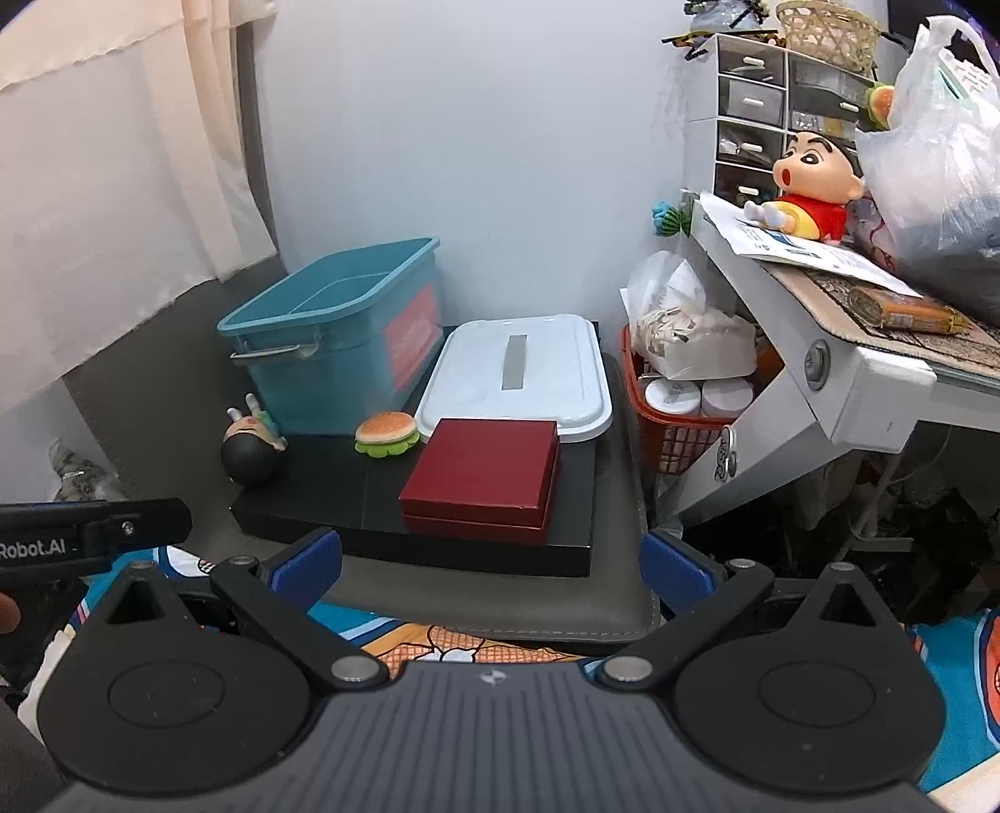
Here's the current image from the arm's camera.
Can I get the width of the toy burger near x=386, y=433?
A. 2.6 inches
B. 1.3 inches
A. 2.6 inches
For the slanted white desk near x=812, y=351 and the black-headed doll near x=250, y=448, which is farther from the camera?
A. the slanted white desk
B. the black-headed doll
B. the black-headed doll
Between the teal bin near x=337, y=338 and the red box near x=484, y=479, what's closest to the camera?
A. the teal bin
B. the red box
B. the red box
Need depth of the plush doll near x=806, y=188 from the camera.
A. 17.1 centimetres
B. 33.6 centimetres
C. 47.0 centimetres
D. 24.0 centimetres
D. 24.0 centimetres
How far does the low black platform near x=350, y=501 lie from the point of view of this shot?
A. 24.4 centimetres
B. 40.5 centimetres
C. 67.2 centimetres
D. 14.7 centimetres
B. 40.5 centimetres
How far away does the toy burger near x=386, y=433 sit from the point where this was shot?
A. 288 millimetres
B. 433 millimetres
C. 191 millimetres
B. 433 millimetres
